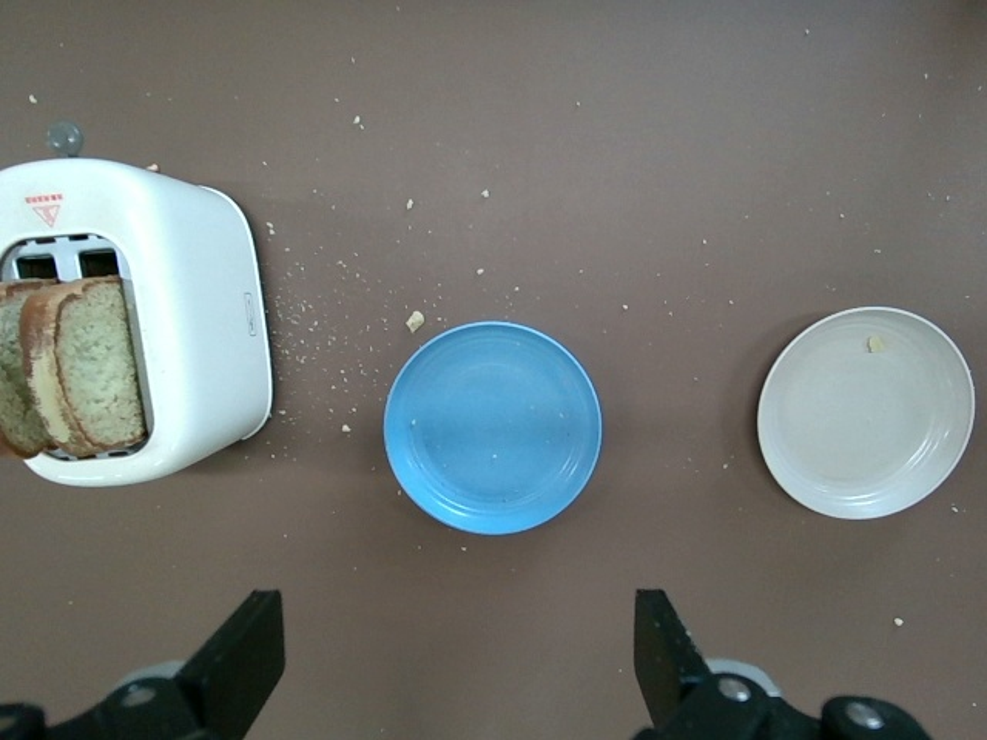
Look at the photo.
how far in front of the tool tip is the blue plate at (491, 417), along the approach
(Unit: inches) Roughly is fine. 16 in.
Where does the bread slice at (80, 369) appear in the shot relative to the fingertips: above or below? Above.
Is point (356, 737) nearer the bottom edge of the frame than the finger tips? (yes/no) Yes.
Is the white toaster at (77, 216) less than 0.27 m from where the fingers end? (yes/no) No.
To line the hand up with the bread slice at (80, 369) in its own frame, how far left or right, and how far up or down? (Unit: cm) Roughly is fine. 24 cm left, 5 cm up.
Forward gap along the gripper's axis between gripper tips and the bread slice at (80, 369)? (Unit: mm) 197 mm.
